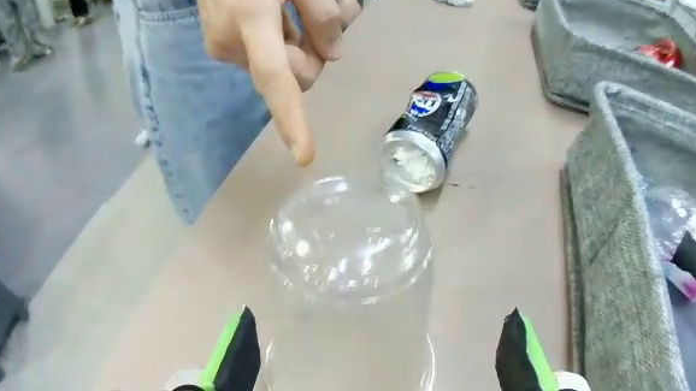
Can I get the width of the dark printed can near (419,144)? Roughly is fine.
5 cm

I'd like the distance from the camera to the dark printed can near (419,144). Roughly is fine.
32 cm

